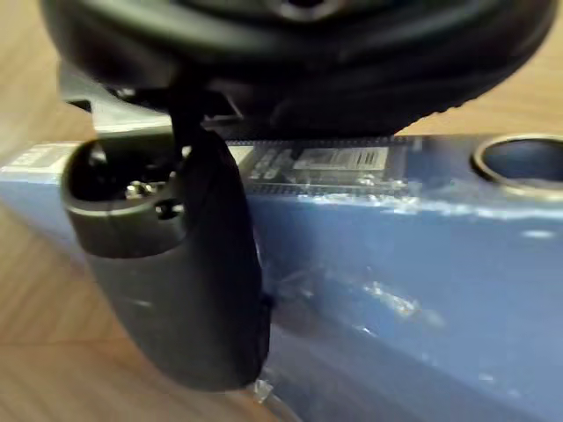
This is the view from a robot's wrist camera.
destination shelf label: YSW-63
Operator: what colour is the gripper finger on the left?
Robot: black
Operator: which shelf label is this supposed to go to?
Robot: it's supposed to go to shelf label YSW-63.
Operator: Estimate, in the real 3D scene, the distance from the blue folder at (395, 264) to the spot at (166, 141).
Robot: 62 mm
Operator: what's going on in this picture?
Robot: a close-up of a black gripper up against a blue binder-like item with a metal-rimmed hole and a label on its spine, resting on a wood-look surface.
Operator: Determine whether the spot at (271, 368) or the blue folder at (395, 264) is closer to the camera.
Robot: the blue folder at (395, 264)
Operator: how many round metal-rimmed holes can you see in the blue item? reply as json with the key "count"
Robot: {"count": 1}
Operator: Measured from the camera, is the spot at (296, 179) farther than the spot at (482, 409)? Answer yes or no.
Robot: no
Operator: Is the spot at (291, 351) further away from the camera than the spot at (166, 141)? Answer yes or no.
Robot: yes
